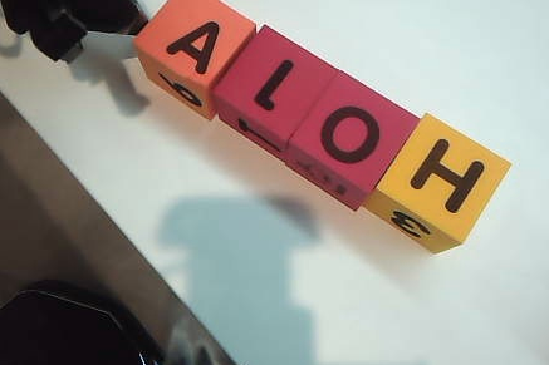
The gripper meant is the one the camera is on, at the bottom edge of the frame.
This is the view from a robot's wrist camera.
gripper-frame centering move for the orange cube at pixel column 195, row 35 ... Left 2.4 cm / down 3.6 cm.
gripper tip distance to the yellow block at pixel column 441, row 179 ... 22.2 cm.
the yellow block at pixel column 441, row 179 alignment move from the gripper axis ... Right 10.4 cm / down 8.8 cm.
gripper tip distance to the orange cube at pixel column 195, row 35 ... 24.1 cm.
